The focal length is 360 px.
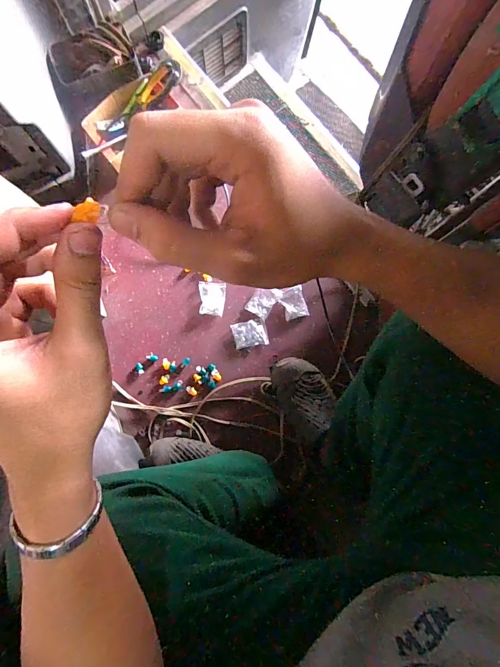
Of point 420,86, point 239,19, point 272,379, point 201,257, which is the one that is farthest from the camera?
point 239,19

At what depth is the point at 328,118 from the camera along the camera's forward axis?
1474 mm

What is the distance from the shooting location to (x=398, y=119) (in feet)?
1.40

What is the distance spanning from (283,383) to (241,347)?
0.12 metres

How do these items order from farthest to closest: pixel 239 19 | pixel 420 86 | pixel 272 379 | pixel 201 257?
pixel 239 19, pixel 272 379, pixel 420 86, pixel 201 257

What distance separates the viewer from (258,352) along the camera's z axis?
2.553ft

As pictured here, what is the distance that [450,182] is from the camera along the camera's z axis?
413 millimetres

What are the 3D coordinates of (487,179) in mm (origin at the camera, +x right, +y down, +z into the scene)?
(253, -164, 381)

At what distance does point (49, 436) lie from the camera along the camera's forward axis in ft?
0.58

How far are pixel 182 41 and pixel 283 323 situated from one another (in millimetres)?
824

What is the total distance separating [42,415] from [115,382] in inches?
25.30

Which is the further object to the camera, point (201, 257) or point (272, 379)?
point (272, 379)

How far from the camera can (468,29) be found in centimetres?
32.5

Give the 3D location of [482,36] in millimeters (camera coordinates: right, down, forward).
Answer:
(206, -263, 317)

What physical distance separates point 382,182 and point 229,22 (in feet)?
3.04

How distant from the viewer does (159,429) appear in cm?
76.9

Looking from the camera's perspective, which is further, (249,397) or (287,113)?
(287,113)

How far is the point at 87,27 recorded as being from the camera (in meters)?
0.76

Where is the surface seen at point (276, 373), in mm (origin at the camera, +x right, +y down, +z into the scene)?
(56, 84, 758)

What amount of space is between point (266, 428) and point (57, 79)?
87.4cm

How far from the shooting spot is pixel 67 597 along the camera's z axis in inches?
8.38

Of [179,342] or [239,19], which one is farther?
[239,19]

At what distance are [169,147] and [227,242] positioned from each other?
0.158 ft
